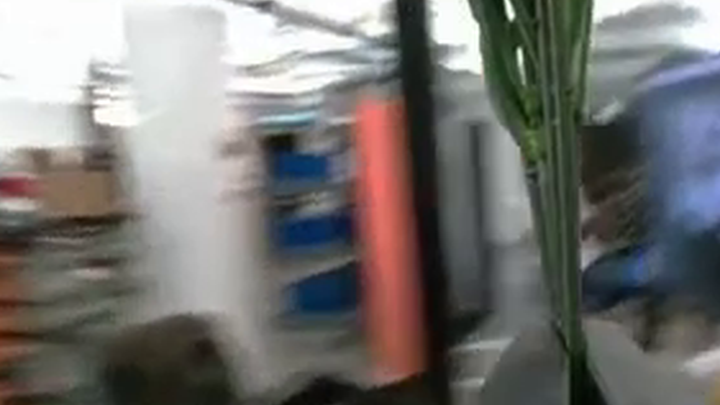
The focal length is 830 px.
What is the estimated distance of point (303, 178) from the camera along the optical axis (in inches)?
204.06

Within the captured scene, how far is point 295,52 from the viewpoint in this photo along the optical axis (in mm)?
5110

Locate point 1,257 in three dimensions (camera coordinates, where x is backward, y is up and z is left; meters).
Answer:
(-3.755, -0.238, 1.494)

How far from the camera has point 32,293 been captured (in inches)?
151.44

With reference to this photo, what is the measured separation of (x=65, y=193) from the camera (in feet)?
13.498

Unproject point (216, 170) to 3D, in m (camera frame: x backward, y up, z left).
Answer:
(-4.221, 0.155, 0.682)

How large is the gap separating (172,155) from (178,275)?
0.588m

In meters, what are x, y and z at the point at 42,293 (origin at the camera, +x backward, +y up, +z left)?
(-3.889, -0.407, 1.380)

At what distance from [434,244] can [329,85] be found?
14.655 ft

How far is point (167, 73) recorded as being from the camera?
4192 millimetres

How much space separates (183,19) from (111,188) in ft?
3.005

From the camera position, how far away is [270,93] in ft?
16.875

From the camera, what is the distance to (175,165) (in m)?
4.209

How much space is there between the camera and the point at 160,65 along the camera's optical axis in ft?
13.751

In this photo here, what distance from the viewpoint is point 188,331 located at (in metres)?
1.696
